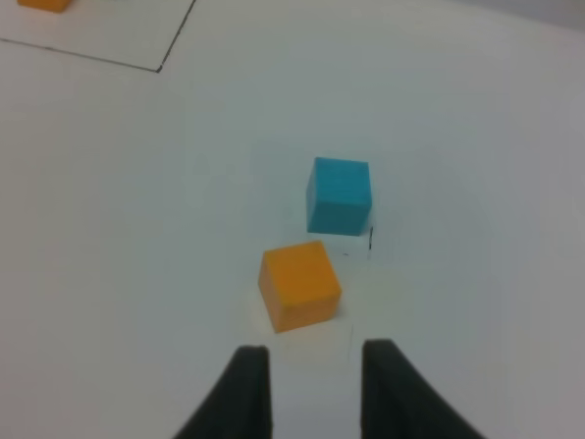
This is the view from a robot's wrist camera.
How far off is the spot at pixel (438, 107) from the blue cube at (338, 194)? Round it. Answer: roughly 8 inches
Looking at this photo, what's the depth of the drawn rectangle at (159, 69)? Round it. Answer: roughly 21 inches
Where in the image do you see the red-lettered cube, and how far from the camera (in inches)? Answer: There isn't a red-lettered cube in this view.
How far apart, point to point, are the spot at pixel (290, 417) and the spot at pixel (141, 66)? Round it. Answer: roughly 14 inches
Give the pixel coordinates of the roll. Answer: I can't find the roll in this picture.
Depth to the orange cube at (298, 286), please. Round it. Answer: roughly 14 inches
